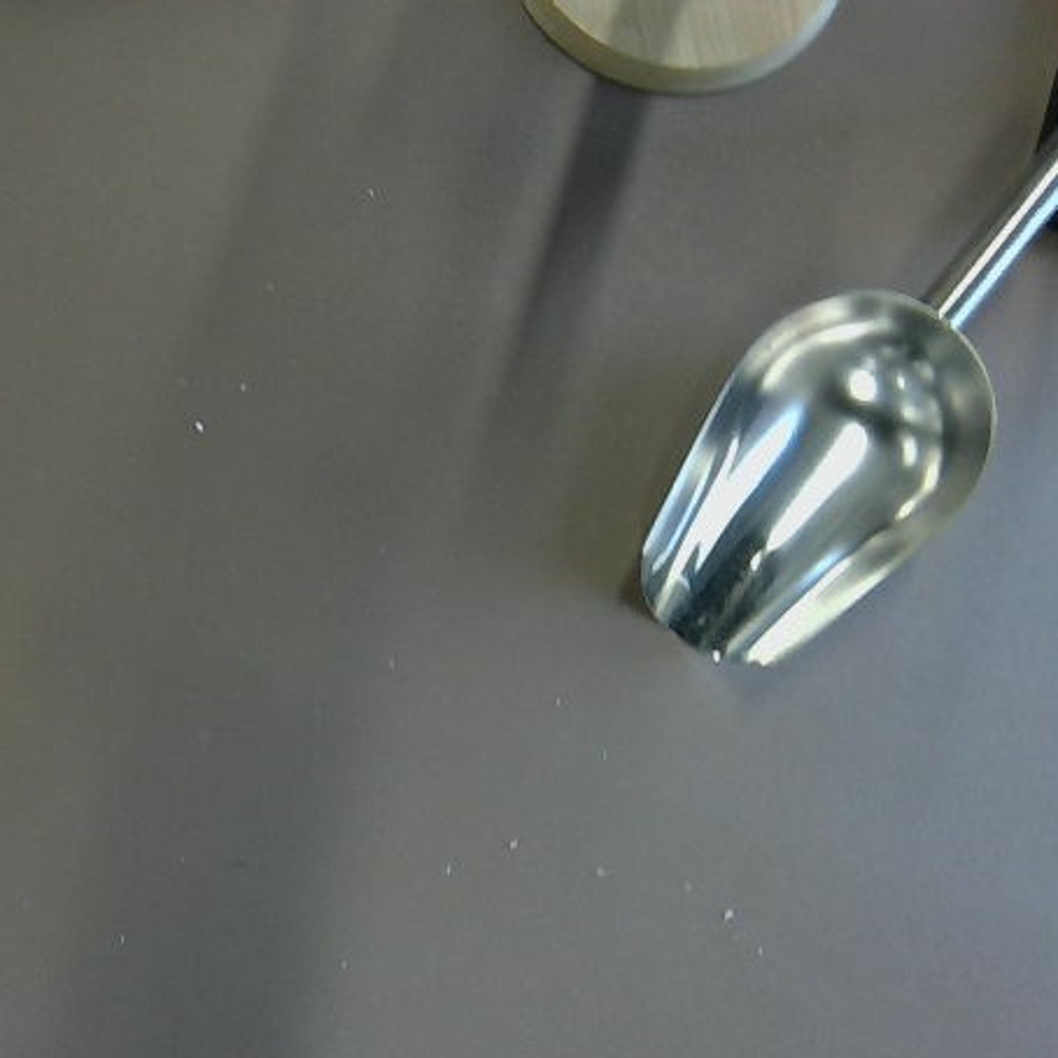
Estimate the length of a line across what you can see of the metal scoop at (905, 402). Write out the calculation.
Actual size ≈ 8.8 cm
Opposite edges: (817, 304), (976, 481)
Size in pixels = √((976 - 817)² + (481 - 304)²) = 238 px
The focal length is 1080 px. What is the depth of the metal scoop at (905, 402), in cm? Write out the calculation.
Distance from the camera = focal length × actual size / size in pixels = 1080 × 8.8 / 238 = 39.9 cm
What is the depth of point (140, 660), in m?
0.414
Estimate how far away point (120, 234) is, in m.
0.434
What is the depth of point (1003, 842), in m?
0.420
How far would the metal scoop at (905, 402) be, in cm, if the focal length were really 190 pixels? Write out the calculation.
Distance from the camera = focal length × actual size / size in pixels = 190 × 8.8 / 238 = 7.0 cm
